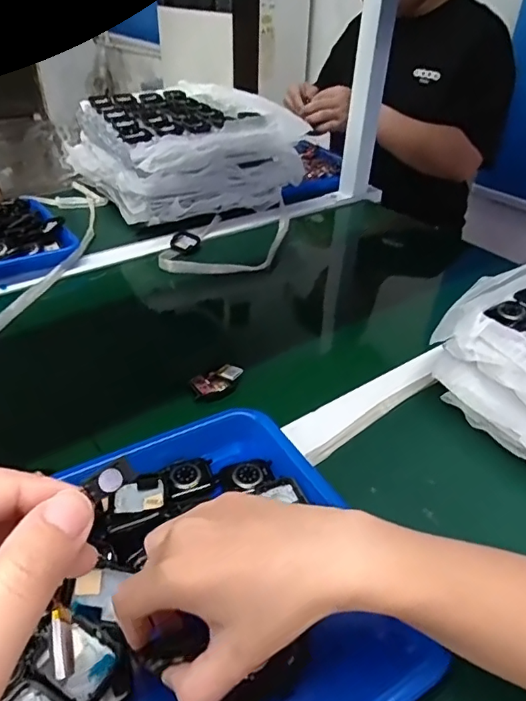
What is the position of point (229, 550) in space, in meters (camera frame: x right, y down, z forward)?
(-0.016, 0.098, 0.252)

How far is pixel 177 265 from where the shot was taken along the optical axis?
72.3cm

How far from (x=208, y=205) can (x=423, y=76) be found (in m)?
0.551

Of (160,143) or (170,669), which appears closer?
(170,669)

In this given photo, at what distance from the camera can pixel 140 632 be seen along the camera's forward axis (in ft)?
0.941

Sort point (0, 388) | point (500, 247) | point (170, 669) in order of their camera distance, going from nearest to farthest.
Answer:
point (170, 669) → point (0, 388) → point (500, 247)

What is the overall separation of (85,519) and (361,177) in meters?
0.922

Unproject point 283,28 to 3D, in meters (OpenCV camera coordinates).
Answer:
(0.065, -0.992, 1.579)

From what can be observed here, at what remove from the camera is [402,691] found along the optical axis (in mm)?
299

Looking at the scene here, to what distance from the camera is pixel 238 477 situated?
407 mm

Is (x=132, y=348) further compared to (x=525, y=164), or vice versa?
(x=132, y=348)

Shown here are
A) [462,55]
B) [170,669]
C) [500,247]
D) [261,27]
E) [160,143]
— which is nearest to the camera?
[170,669]

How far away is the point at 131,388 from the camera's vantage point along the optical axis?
1.291m

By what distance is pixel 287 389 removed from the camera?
1.223 m

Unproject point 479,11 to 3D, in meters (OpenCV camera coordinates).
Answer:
(0.412, -0.645, 0.976)

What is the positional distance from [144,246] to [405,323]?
99.9 centimetres

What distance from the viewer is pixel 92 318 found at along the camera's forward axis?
1207 mm

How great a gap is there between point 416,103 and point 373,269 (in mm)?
366

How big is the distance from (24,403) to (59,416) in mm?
81

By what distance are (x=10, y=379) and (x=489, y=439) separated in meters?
1.007

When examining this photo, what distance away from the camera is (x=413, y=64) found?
3.425 ft

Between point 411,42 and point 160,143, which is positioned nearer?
point 160,143

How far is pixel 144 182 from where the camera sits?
771 millimetres
